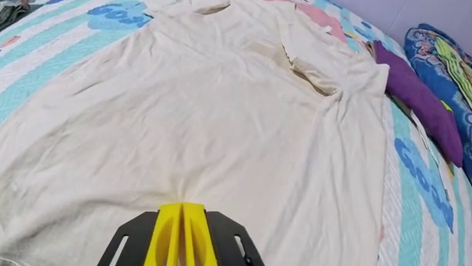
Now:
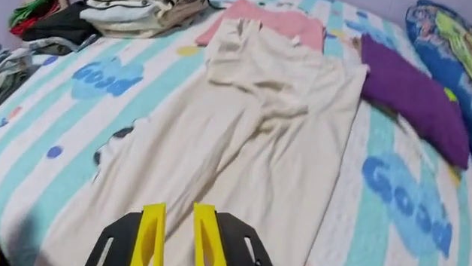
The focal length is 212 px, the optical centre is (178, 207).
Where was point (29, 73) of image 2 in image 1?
[29, 10]
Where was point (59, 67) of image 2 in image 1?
[68, 5]
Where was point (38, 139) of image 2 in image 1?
[45, 63]
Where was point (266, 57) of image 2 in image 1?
[306, 34]
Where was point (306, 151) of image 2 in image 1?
[359, 119]
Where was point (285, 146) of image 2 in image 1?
[344, 109]
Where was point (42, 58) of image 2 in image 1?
out of view
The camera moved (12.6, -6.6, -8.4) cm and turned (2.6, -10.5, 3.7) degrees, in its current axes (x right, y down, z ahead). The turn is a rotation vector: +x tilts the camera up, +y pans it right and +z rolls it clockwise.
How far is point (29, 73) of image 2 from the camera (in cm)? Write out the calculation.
In image 1: (29, 10)
Lens distortion: too large to triangulate
Depth by eye ~ 56.9 cm
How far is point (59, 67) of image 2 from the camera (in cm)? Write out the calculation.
In image 1: (68, 5)
Lens distortion: too large to triangulate
Depth by eye ~ 54.5 cm
